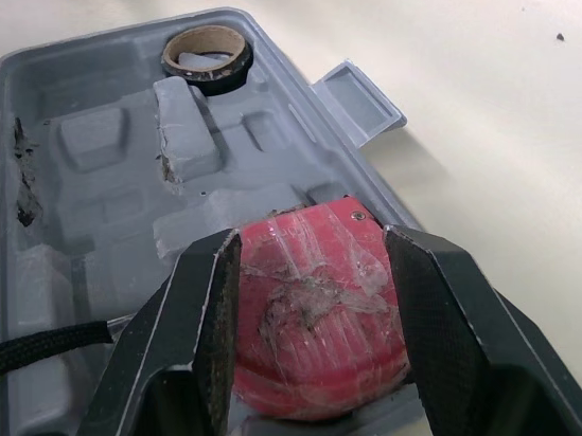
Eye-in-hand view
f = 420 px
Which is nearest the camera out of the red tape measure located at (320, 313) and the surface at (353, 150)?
red tape measure located at (320, 313)

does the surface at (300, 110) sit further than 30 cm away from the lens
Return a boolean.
false

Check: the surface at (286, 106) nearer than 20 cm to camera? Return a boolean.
true

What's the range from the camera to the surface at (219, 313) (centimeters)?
7.9

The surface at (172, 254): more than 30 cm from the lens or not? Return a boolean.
false

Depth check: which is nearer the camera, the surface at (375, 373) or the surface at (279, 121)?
surface at (375, 373)

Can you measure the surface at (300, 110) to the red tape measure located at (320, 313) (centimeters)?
9.5

